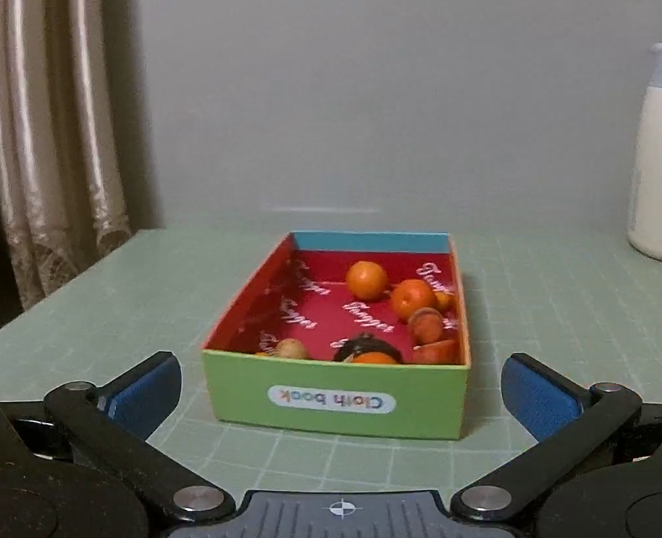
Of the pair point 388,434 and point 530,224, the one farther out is point 530,224.
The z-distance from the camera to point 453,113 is 61.4 cm.
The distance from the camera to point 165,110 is 70.5 cm.
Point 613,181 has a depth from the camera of 59.1 cm.
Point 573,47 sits 54.0 cm from the camera.
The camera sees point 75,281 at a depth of 54.3 cm.
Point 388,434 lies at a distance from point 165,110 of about 61.8 cm.
